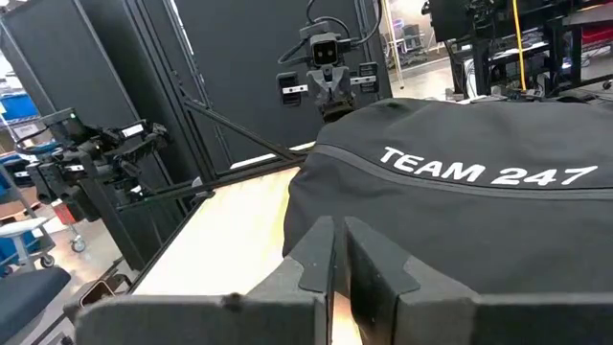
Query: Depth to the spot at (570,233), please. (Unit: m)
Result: About 0.222 m
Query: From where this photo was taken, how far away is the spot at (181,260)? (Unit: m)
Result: About 0.498 m
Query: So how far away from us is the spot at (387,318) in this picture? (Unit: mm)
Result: About 63 mm
